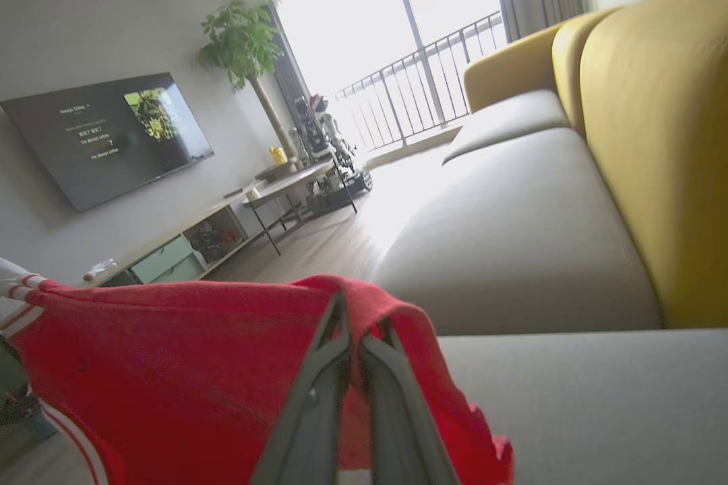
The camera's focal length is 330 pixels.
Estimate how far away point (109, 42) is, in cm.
240.6
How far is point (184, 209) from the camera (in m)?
2.743
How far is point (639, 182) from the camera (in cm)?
55.2
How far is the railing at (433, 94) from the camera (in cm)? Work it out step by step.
Real span ≈ 78.7 cm
Endpoints: (412, 53), (447, 122)
Span in pixels = √((447 − 412)² + (122 − 53)²) = 77 px
Depth = focal length × real span / span in pixels = 330 × 78.7 / 77 = 337.3 cm
